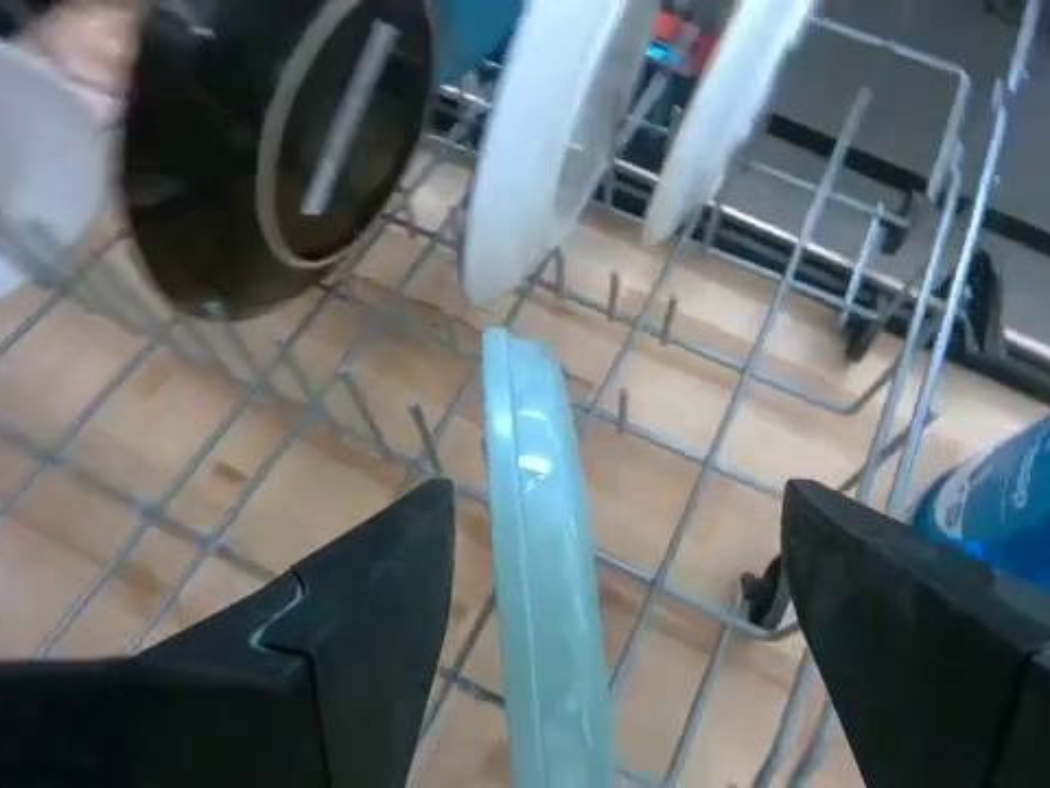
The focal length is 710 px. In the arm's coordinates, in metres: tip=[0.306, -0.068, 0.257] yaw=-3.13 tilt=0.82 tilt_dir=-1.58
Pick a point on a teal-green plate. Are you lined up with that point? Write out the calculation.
Teal-green plate: at (547, 578)
Where the gripper would land if lowered vertically: (582, 668)
Gap right in the image ≈ -0.015 m
Gap up in the image ≈ -0.001 m
Image right, in the arm's axes = (cos(yaw), sin(yaw)) = (cos(-3.13), sin(-3.13)) = (-1.000, -0.012)
Image up, in the arm's axes = (-sin(yaw), cos(yaw)) = (0.012, -1.000)
Move = gap right × image right + gap up × image up = -0.015 × (-1.000, -0.012) + (-0.001) × (0.012, -1.000) = (0.015, 0.001) m
New position = tip + move = (0.306, -0.068) + (0.015, 0.001) = (0.321, -0.067) m
Distance to move = √(0.015² + 0.001²) = 0.015 m
Lined up (within 0.02 m)? 0.015 < 0.02, so yes
